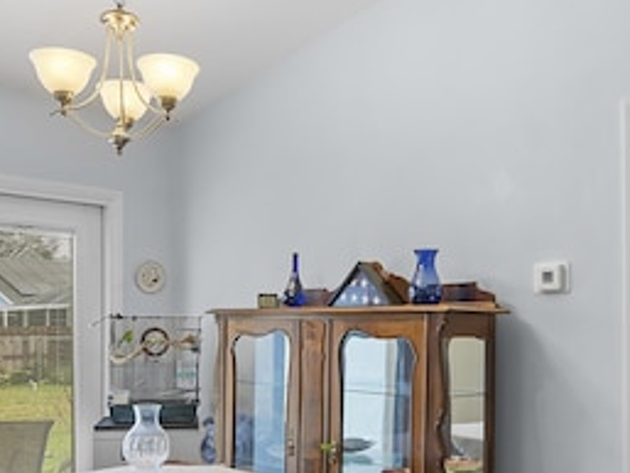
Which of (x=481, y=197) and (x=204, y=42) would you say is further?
(x=204, y=42)

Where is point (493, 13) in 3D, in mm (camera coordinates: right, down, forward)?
(698, -850, 3055)

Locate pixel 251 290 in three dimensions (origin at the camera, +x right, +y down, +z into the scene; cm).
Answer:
(-32, 29, 399)

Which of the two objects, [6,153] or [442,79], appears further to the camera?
[6,153]

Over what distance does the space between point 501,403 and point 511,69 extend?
1270mm

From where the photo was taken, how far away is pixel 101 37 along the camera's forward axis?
346 cm

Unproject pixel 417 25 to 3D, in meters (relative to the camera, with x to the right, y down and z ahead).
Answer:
(0.44, -0.87, 3.33)

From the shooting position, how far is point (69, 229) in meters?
4.09

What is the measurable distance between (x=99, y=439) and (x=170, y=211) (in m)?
1.36

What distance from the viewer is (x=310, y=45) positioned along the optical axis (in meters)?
3.82

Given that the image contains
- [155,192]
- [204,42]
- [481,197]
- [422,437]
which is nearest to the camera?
[422,437]

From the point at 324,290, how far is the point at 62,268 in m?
1.44

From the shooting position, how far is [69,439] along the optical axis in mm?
3996

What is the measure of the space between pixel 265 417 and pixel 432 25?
1.79m

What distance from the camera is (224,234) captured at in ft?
13.7

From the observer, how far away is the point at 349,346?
2908 mm

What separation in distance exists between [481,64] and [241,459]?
6.39 ft

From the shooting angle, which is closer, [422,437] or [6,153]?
[422,437]

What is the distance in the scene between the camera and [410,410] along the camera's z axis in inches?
104

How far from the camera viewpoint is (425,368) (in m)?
2.59

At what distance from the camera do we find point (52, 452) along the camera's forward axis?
3.93m

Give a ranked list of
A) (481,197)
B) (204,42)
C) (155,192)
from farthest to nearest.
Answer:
1. (155,192)
2. (204,42)
3. (481,197)

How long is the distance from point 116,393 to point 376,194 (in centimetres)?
176
